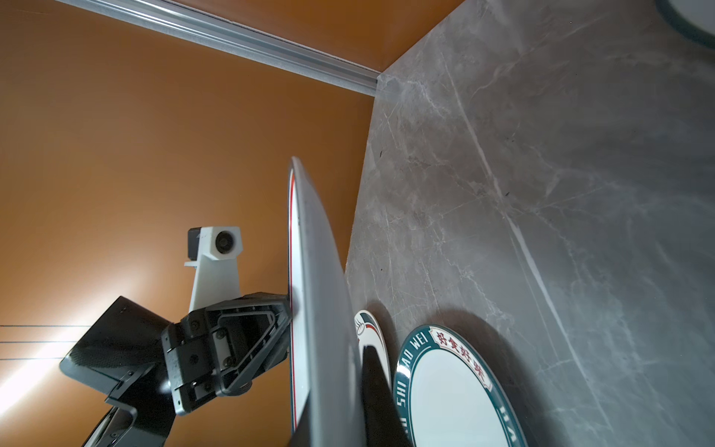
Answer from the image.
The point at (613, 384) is 0 millimeters above the work surface.
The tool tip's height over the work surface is 156 millimeters.
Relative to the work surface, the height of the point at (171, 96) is 413 millimeters.
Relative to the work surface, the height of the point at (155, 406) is 278 millimeters.
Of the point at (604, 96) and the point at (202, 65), the point at (202, 65) is higher.
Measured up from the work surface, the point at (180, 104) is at 396 millimeters.
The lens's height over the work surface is 192 millimeters.
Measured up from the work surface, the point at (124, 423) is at 300 millimeters.
